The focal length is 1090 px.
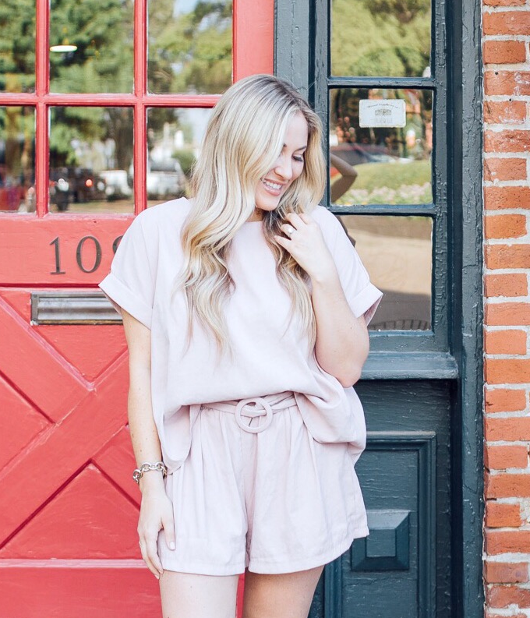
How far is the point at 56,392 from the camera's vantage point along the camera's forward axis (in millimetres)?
3657

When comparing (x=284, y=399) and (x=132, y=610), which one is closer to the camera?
(x=284, y=399)

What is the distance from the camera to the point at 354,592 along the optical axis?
3.59 metres

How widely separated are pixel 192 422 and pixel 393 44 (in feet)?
5.64

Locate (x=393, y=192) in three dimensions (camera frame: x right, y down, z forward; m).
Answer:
(0.43, -0.39, 3.64)

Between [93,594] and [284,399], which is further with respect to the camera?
[93,594]

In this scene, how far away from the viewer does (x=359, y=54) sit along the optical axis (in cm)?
364

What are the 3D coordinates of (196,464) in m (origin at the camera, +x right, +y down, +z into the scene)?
(-0.15, 0.35, 2.47)

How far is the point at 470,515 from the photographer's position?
11.1ft

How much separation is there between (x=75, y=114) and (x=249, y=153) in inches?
56.4

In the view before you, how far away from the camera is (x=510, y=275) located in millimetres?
3315

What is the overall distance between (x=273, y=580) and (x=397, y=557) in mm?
1144

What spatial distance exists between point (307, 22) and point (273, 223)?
3.82 feet

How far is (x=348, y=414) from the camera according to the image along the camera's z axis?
2.52 meters

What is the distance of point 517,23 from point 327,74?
657 millimetres

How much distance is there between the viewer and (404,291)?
3643mm

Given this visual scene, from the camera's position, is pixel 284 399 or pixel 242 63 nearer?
pixel 284 399

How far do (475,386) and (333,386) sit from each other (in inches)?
39.3

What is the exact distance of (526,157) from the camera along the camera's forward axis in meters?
3.30

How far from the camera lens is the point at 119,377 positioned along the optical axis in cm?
365

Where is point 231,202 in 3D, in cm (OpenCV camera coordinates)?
(-7, -24, 244)
